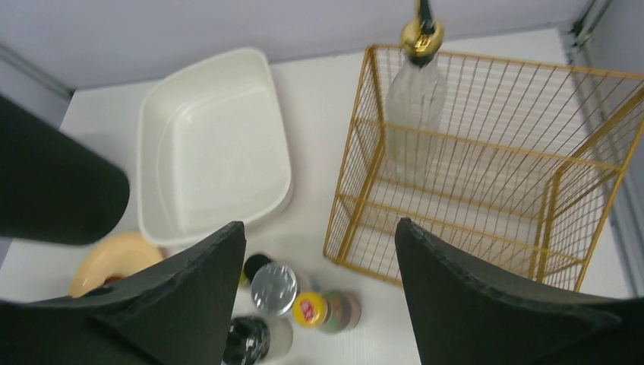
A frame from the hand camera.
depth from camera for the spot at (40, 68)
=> roughly 31.3 inches
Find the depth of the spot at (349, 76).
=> roughly 25.5 inches
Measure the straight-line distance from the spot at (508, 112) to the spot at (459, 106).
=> roughly 3.1 inches
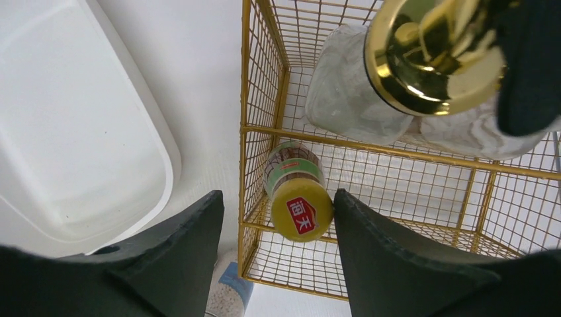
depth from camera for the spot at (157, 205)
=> roughly 12.5 inches
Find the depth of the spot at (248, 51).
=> roughly 5.9 inches
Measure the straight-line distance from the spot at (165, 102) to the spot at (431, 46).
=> roughly 14.8 inches
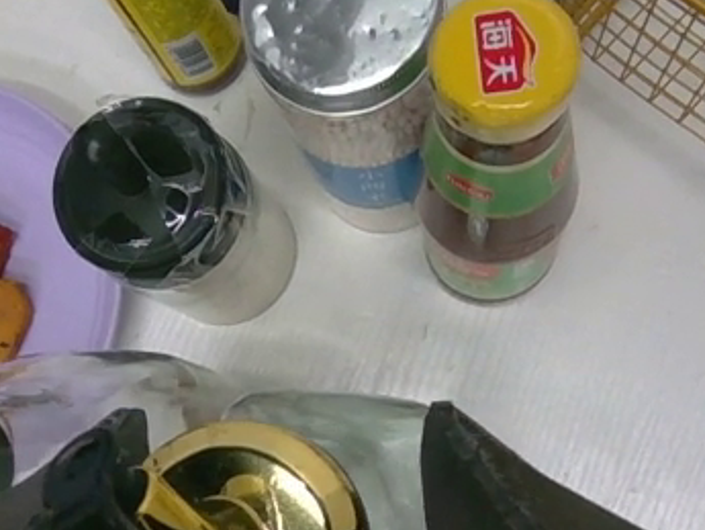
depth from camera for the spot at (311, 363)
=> roughly 15.0 inches
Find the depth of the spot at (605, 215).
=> roughly 14.9 inches
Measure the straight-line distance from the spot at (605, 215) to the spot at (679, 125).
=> roughly 1.9 inches
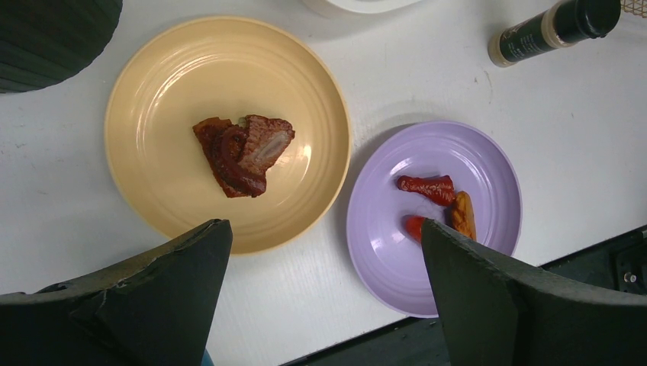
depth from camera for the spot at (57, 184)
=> roughly 10.6 inches
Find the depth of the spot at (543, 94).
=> roughly 15.0 inches
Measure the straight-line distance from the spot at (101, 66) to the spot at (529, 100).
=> roughly 17.0 inches
